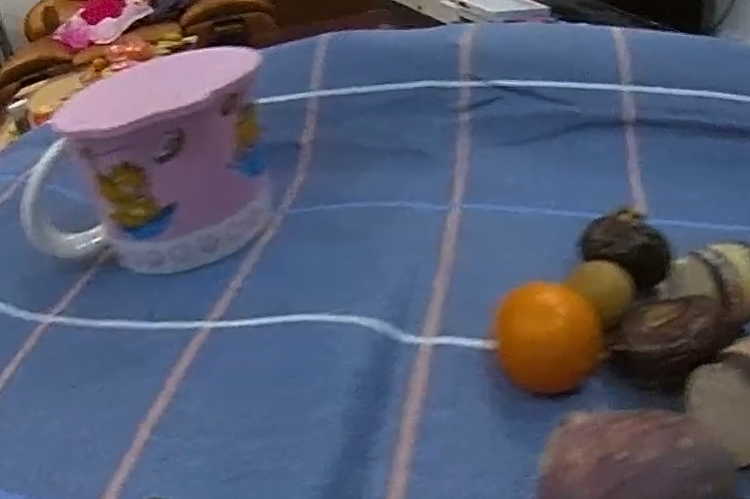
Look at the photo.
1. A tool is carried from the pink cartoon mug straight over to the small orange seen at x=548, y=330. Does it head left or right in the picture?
Right.
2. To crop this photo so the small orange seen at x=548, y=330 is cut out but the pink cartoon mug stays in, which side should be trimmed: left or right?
Right.
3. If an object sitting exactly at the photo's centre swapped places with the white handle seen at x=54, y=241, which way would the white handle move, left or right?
Right.
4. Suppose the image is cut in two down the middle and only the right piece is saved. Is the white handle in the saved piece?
No.
